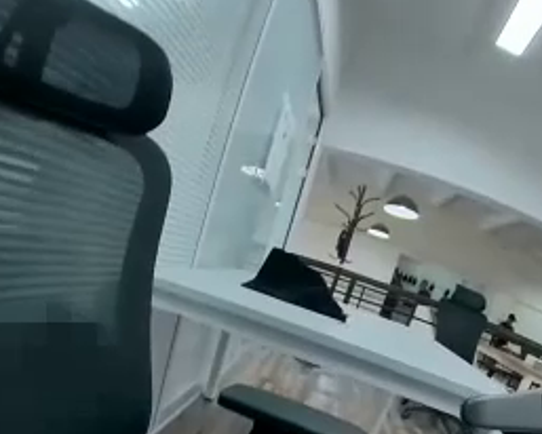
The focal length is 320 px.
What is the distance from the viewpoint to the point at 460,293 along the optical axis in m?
2.67

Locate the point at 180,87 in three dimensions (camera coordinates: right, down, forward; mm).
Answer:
(-231, -357, 871)

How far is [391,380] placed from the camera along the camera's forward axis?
23.16 inches

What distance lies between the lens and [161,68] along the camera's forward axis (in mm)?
457

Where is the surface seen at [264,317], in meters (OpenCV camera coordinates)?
(-0.011, 0.208, 0.651)

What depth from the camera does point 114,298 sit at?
428 millimetres

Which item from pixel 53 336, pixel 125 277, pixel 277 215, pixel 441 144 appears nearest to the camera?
pixel 53 336

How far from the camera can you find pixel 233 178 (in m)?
1.38

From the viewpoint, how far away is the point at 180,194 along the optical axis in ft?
3.24

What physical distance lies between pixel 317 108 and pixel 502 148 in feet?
6.59

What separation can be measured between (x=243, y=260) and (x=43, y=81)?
1553 millimetres

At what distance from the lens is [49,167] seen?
36.4cm

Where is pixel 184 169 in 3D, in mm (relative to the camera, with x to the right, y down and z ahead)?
(-255, -150, 981)

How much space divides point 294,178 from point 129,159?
2.41 meters

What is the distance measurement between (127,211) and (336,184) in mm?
3903

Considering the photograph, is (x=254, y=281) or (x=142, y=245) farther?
(x=254, y=281)

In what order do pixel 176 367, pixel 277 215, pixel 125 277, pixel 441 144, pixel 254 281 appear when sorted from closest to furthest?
pixel 125 277, pixel 254 281, pixel 176 367, pixel 277 215, pixel 441 144

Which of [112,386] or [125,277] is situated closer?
[112,386]

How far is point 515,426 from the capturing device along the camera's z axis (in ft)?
0.55

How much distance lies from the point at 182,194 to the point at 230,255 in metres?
0.65

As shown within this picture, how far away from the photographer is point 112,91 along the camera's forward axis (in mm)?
423

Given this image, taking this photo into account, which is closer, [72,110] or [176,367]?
[72,110]

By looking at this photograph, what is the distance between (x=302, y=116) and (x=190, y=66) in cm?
161.2
